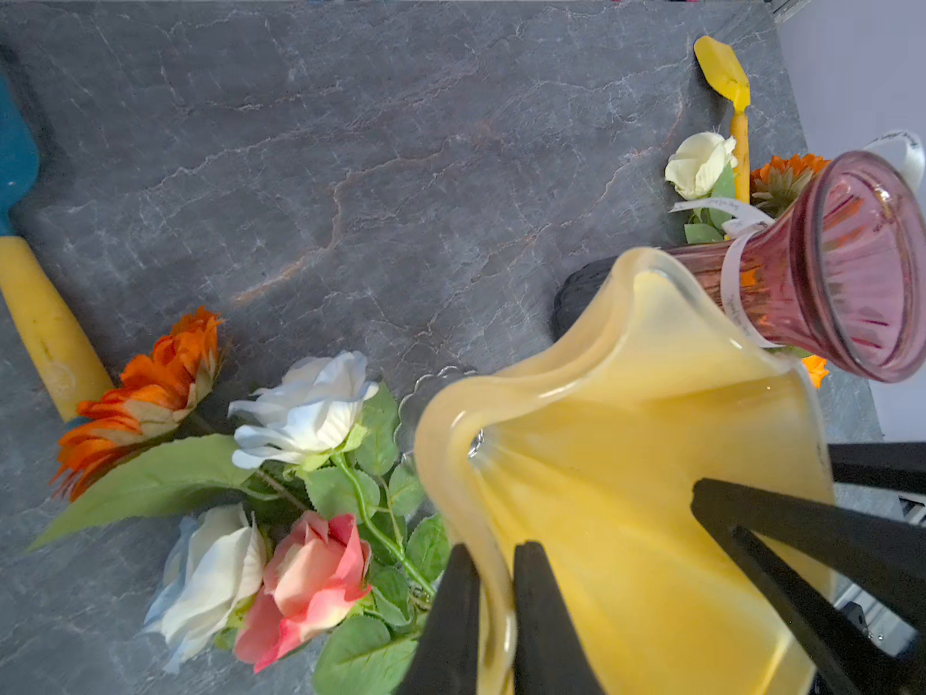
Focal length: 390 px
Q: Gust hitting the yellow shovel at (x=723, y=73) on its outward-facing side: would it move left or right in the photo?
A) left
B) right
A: A
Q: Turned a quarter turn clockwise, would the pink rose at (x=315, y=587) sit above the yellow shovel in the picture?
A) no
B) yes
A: B
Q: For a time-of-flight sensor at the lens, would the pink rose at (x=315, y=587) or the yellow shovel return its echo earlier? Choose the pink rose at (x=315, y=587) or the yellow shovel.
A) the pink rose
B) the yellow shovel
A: A
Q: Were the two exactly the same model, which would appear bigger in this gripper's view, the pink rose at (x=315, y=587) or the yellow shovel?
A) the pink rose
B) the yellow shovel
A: A
